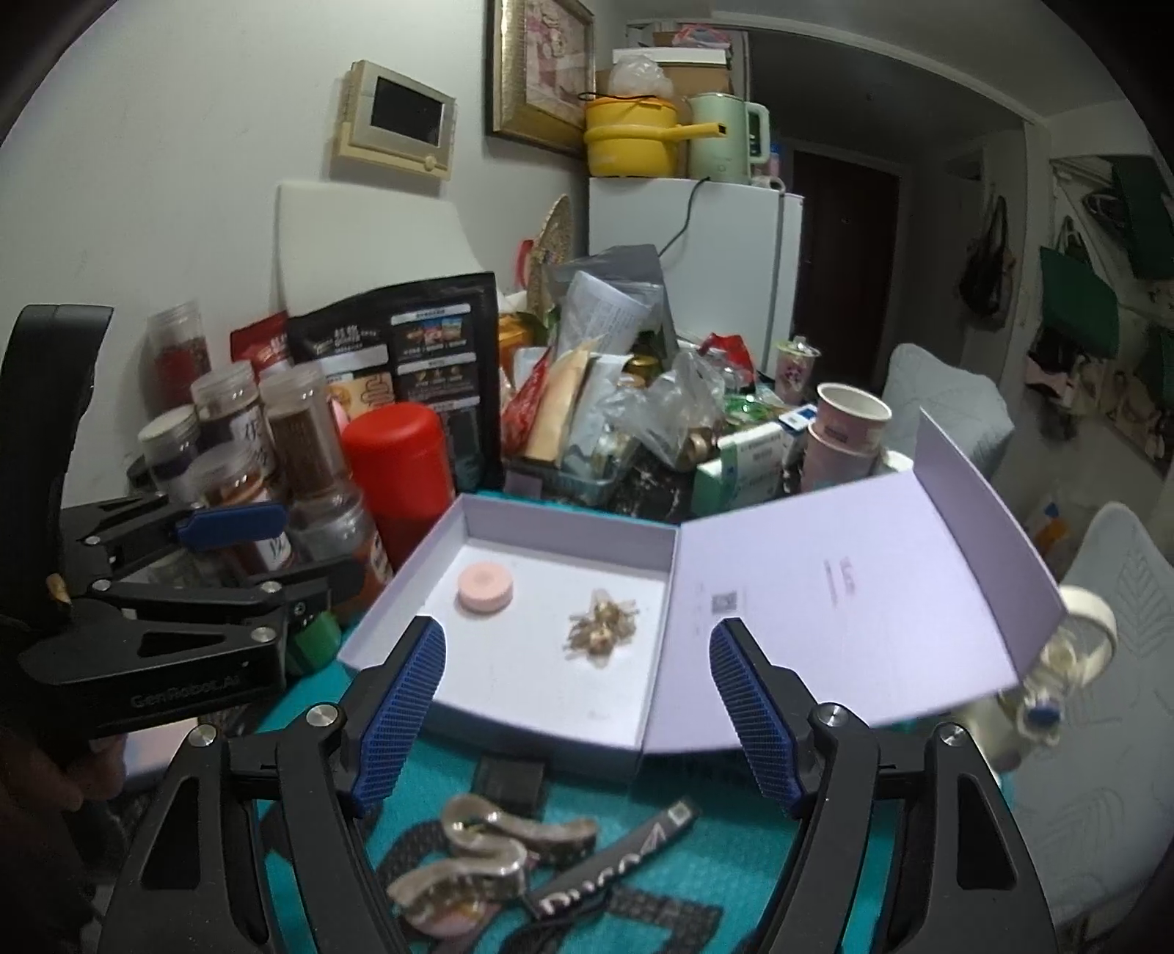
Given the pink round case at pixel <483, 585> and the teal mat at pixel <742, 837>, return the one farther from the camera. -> the pink round case
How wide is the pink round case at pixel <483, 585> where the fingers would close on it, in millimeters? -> 53 mm
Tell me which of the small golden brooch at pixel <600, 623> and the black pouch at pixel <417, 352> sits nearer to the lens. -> the small golden brooch
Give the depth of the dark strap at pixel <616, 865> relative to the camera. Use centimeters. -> 19.7 cm
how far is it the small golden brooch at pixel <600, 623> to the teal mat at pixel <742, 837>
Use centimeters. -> 20.3 cm
